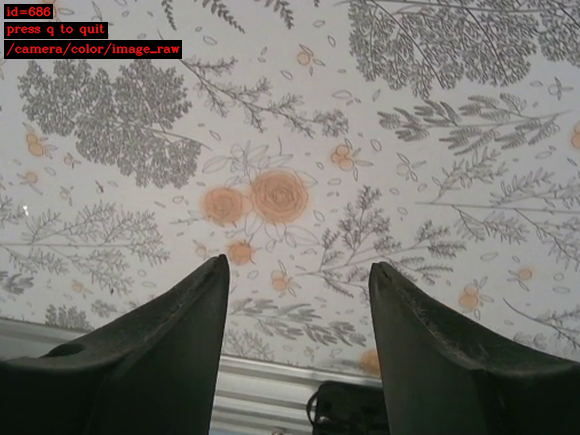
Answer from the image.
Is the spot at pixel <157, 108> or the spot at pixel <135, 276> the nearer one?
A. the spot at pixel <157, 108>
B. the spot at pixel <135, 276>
A

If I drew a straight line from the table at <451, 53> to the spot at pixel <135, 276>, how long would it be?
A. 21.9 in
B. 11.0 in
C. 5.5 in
B

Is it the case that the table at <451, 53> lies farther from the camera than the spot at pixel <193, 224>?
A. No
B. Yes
A

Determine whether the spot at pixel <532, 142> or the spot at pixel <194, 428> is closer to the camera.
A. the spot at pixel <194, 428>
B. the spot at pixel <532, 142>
A

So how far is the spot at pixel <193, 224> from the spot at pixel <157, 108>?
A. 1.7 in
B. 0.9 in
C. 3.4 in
C

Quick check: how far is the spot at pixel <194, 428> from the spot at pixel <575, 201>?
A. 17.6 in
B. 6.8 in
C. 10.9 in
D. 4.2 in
C

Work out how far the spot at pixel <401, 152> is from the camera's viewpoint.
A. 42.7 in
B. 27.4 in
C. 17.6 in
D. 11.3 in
D

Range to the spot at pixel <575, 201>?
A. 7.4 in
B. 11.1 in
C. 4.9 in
B

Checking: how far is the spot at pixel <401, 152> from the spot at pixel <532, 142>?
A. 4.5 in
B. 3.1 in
B

